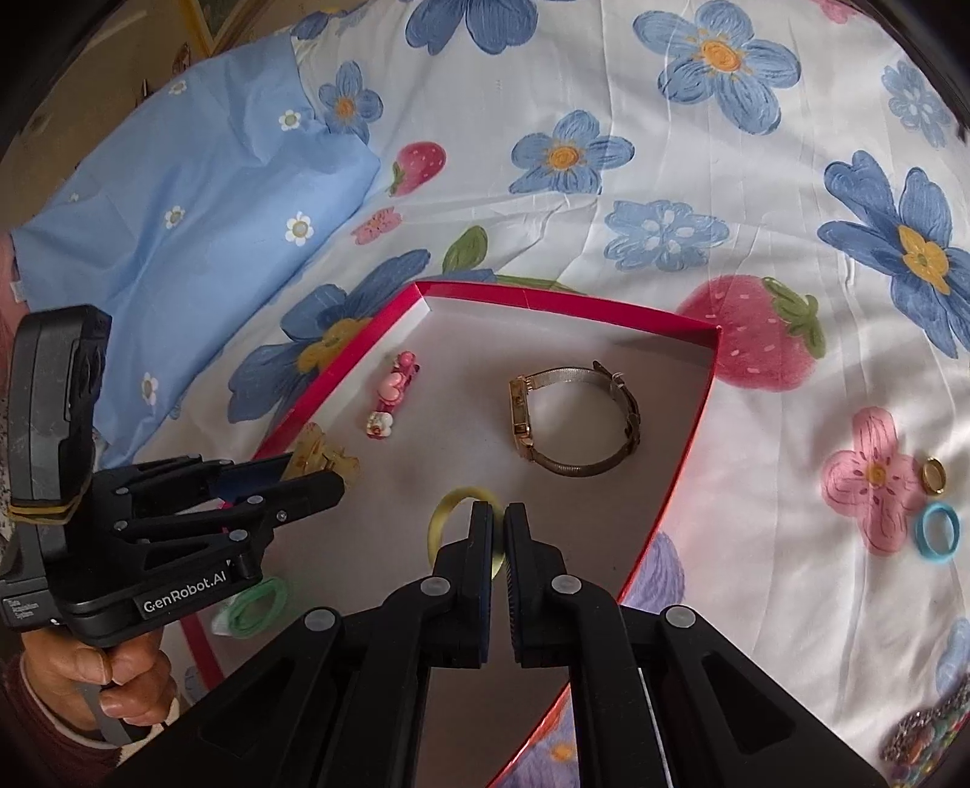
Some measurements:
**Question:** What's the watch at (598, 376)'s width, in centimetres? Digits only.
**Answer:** 5.7

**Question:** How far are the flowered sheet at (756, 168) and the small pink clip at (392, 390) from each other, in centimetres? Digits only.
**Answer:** 41.1

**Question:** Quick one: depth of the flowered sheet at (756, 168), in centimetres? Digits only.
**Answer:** 24.7

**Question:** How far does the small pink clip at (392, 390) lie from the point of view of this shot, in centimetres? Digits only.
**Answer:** 21.9

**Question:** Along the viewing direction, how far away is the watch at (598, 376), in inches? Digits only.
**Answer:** 7.0

